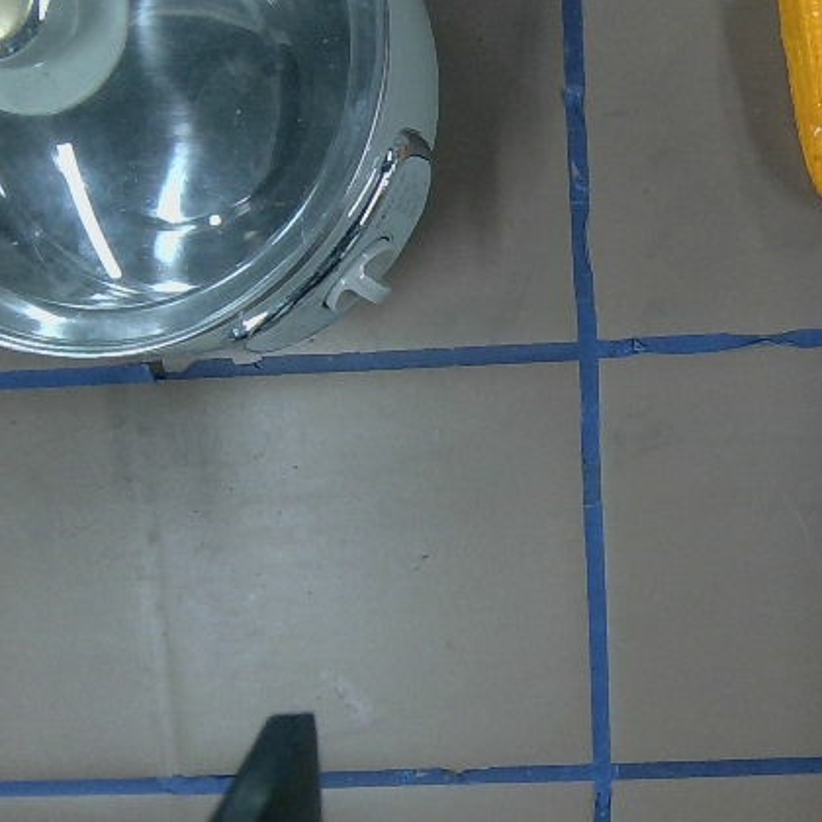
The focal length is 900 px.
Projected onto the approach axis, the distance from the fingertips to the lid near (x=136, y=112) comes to 0.252 m.
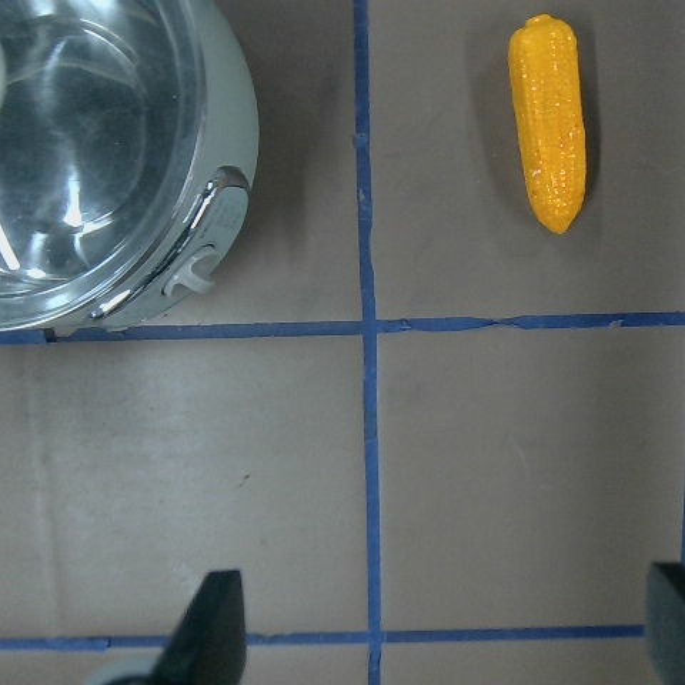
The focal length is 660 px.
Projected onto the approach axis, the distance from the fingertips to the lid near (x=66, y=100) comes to 0.249 m.
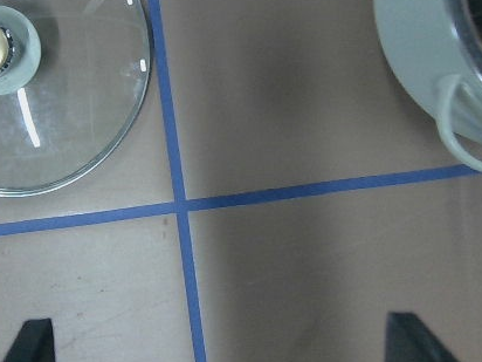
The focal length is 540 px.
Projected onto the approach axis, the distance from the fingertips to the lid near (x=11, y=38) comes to 0.255 m.
